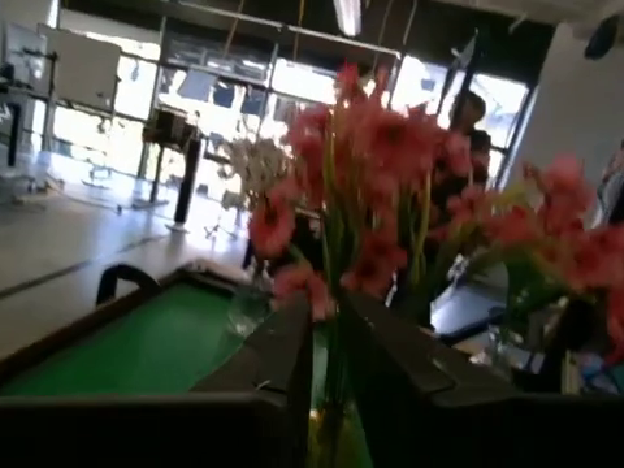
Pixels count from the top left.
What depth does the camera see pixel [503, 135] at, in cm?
About 518.2 cm.

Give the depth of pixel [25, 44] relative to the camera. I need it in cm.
Its depth is about 358.2 cm.

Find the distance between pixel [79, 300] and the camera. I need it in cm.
235.5 cm, roughly.

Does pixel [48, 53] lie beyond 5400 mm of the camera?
no

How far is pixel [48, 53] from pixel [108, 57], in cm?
It comes to 103.2 cm.

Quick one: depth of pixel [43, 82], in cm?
Roughly 386.1 cm.

